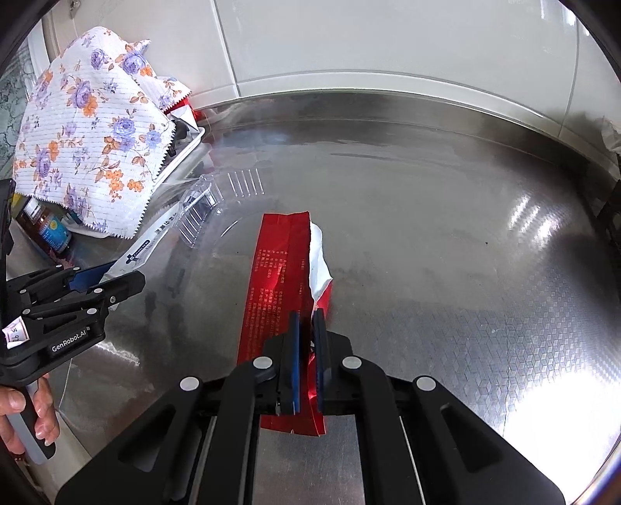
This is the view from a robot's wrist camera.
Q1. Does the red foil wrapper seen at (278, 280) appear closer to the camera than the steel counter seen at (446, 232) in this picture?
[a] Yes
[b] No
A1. [a] Yes

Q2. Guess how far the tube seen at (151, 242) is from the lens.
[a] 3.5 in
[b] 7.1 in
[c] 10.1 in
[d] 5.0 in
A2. [b] 7.1 in

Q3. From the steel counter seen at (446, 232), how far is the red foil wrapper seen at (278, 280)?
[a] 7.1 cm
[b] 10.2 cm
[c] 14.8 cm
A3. [c] 14.8 cm

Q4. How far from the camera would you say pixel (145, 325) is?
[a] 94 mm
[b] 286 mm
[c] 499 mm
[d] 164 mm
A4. [d] 164 mm

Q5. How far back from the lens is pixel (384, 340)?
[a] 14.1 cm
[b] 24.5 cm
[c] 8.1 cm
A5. [a] 14.1 cm

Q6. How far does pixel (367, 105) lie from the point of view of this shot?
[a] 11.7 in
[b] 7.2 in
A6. [a] 11.7 in

